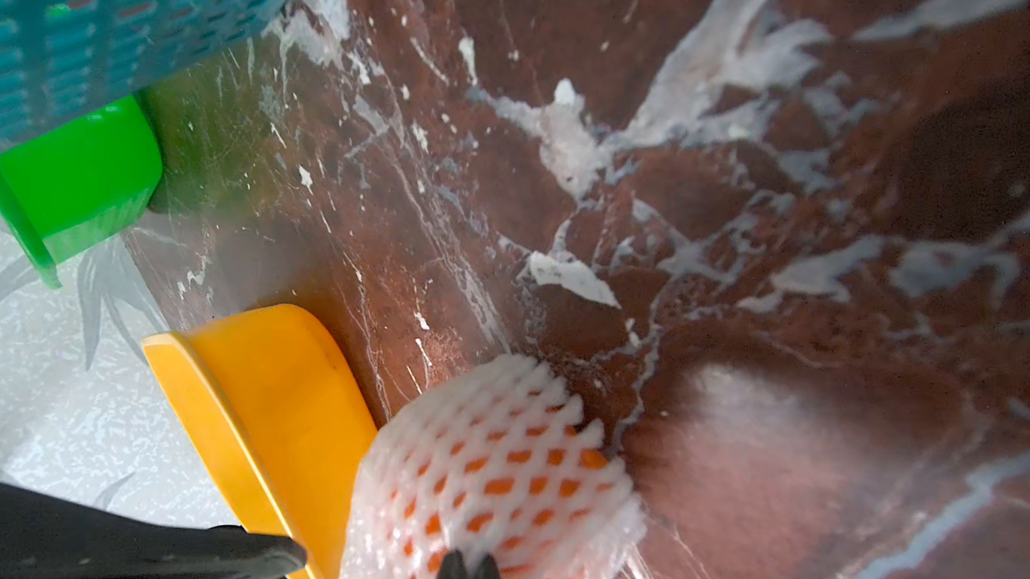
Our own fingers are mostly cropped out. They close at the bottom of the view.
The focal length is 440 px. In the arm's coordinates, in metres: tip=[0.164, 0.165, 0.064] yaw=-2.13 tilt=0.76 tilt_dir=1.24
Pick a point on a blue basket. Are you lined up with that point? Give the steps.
Blue basket: at (35, 21)
Spot straight below the gripper: (515, 514)
Gap right in the image ≈ -0.083 m
Gap up in the image ≈ 0.092 m
Image right, in the arm's axes = (cos(yaw), sin(yaw)) = (cos(-2.13), sin(-2.13)) = (-0.531, -0.848)
Image up, in the arm's axes = (-sin(yaw), cos(yaw)) = (0.848, -0.531)
Move = gap right × image right + gap up × image up = -0.083 × (-0.531, -0.848) + 0.092 × (0.848, -0.531) = (0.122, 0.022) m
New position = tip + move = (0.164, 0.165) + (0.122, 0.022) = (0.286, 0.187) m
Distance to move = √(0.122² + 0.022²) = 0.124 m
Lined up (within 0.02 m)? 0.124 ≥ 0.02, so no
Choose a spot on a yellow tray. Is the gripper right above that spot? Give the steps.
Yellow tray: at (256, 376)
Spot straight below the gripper: (515, 514)
Gap right in the image ≈ -0.140 m
Gap up in the image ≈ -0.039 m (measured in the arm's xy plane; from this camera angle, the point appears above the landing spot)
Image right, in the arm's axes = (cos(yaw), sin(yaw)) = (cos(-2.13), sin(-2.13)) = (-0.531, -0.848)
Image up, in the arm's axes = (-sin(yaw), cos(yaw)) = (0.848, -0.531)
Move = gap right × image right + gap up × image up = -0.140 × (-0.531, -0.848) + (-0.039) × (0.848, -0.531) = (0.041, 0.139) m
New position = tip + move = (0.164, 0.165) + (0.041, 0.139) = (0.205, 0.304) m
Distance to move = √(0.041² + 0.139²) = 0.145 m
Lined up (within 0.02 m)? 0.145 ≥ 0.02, so no
